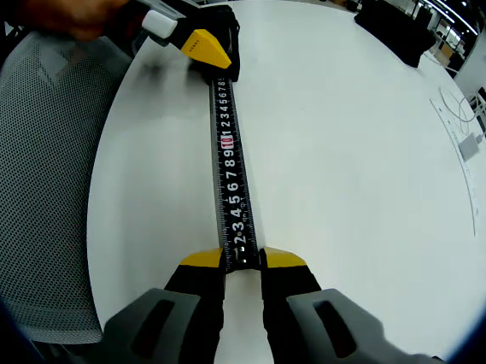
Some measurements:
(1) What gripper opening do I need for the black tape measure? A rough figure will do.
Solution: About 1 inch.
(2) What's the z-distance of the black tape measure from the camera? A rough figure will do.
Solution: About 5 inches.
